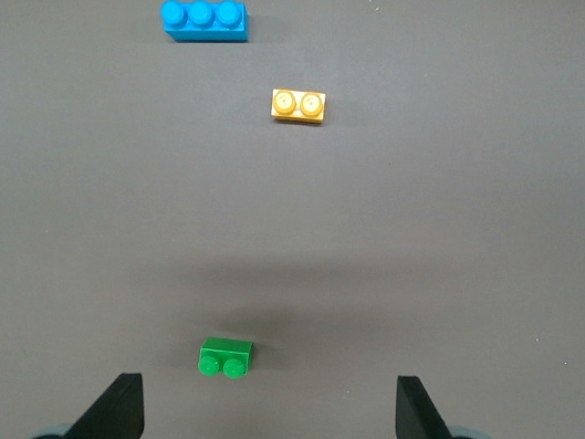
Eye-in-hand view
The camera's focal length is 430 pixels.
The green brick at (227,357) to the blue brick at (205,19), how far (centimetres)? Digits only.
40.6
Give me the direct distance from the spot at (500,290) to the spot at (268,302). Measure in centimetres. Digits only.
31.2
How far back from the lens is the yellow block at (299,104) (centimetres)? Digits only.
49.9
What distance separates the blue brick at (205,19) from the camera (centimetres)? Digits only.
48.1
